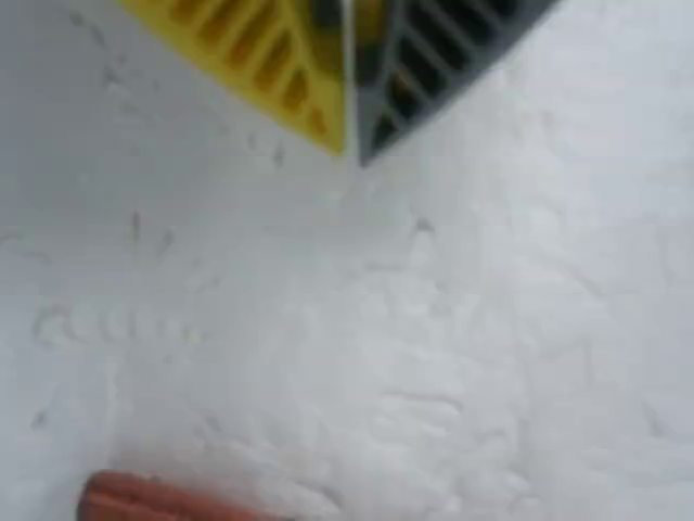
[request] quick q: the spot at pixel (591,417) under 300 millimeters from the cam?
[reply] yes
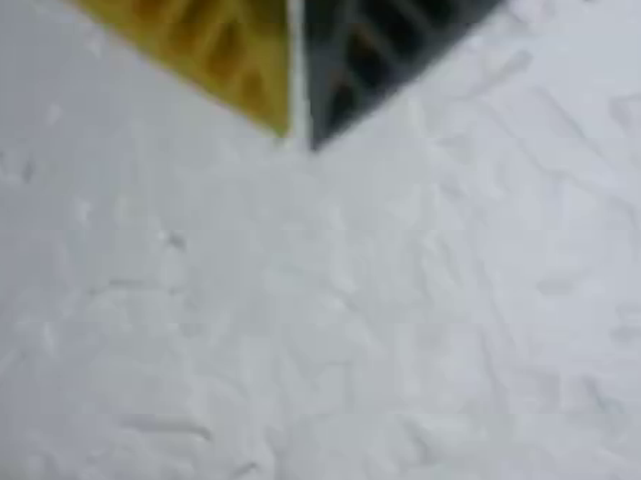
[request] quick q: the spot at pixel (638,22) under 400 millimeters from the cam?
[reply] yes
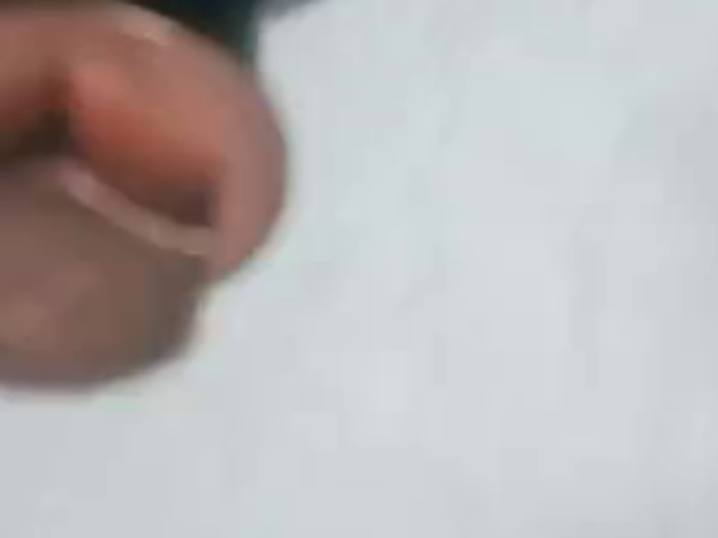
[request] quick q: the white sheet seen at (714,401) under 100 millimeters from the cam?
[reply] no
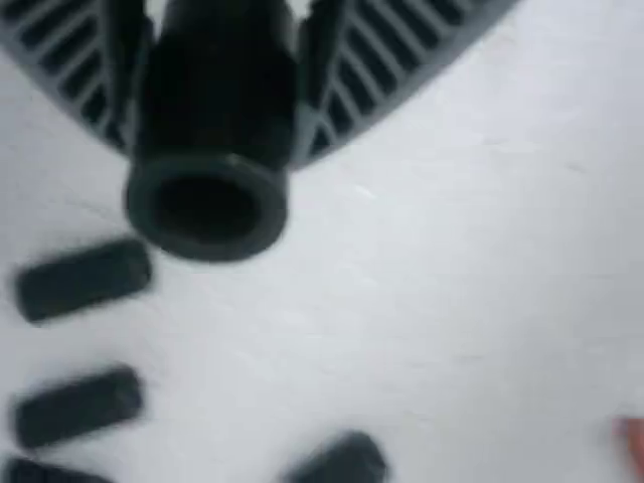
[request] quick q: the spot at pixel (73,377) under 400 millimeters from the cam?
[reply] yes
